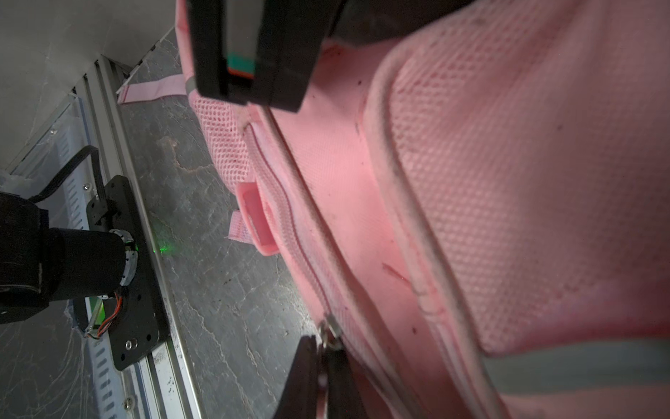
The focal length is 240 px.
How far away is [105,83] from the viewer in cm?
34.2

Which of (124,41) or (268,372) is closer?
(268,372)

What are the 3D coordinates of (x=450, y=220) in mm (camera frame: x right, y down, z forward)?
(26, 2, 56)

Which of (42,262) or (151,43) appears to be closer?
(42,262)

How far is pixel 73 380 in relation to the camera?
259 mm

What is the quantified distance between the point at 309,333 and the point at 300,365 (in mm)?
122

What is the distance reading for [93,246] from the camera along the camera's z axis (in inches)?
8.69

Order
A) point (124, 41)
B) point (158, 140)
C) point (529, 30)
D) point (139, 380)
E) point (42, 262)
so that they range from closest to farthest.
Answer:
point (529, 30), point (42, 262), point (139, 380), point (158, 140), point (124, 41)

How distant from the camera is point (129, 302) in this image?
0.791ft

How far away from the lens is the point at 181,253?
24.4 cm

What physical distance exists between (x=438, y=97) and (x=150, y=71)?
403mm

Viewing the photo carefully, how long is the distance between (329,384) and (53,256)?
27.1cm

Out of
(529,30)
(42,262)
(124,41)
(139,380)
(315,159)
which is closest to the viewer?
(529,30)

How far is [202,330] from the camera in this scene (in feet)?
0.725

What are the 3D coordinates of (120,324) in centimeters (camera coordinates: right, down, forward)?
(-22.5, 11.3, 24.0)

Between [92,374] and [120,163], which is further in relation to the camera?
[120,163]

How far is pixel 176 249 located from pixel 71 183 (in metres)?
0.229

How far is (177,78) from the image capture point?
29.0cm

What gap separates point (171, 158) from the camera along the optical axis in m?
0.271

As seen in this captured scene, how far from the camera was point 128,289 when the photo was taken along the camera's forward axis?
24.5 centimetres

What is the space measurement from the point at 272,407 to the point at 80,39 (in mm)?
516

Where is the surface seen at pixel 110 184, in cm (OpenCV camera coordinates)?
(-27.8, -2.9, 28.3)

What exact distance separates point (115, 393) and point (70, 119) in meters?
0.379
